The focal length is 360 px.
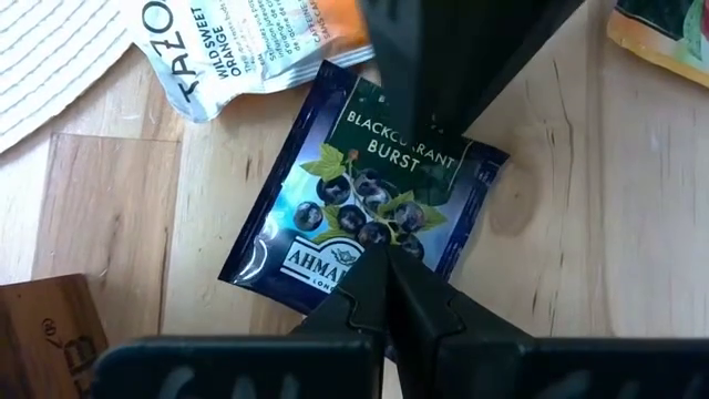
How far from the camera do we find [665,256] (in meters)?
0.116

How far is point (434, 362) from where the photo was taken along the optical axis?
63mm

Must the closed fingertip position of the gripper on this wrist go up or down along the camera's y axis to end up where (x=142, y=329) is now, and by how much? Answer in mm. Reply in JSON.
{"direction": "down", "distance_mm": 21}

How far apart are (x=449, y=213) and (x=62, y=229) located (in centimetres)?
12.2

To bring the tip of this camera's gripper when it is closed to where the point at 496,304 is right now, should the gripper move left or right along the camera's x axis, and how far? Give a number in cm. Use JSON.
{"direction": "right", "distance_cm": 3.4}

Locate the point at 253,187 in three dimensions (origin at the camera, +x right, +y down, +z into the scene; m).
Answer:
(-0.033, -0.005, 0.115)

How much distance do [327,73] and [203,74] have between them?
0.039m

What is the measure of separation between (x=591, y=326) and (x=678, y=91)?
8.5 cm

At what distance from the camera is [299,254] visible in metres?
0.112

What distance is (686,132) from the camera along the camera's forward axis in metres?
0.120

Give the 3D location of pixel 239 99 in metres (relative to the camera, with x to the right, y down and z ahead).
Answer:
(-0.038, -0.034, 0.117)

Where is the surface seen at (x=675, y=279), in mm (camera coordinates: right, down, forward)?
(104, 25, 116)

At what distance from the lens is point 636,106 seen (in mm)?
120

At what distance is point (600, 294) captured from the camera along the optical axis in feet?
0.376

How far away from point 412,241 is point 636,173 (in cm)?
7.9

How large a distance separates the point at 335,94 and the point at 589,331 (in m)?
0.111

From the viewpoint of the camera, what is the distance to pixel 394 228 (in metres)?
0.113

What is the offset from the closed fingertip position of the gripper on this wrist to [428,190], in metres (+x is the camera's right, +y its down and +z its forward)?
(0.012, -0.023, 0.005)

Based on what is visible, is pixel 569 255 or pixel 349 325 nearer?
pixel 349 325

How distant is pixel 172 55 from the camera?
0.114 m

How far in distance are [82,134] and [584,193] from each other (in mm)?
165

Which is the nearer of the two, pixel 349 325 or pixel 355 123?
pixel 349 325

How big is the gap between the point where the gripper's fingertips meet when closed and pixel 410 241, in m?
0.010

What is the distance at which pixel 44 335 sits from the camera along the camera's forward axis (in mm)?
93

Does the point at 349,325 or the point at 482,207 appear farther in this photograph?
the point at 482,207
